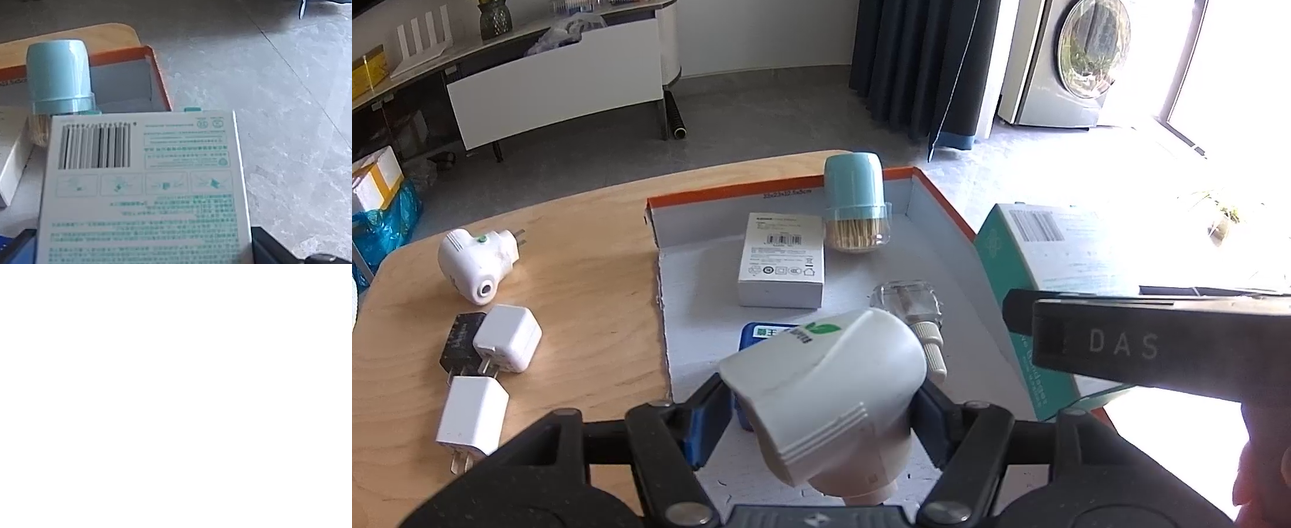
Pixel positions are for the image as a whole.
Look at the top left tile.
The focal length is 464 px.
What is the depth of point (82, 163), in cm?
14.4
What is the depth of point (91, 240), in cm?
12.7
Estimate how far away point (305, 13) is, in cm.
120.7
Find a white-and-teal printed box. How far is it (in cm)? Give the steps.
Pixel: (144, 219)
Edges: (38, 237), (251, 241)
Size in pixels = sqrt((251 - 38)^2 + (241 - 237)^2) = 213 px
Physical size: about 6.0 cm
Distance = focal length * physical size / size in pixels = 464 * 6.0 / 213 = 13.1 cm
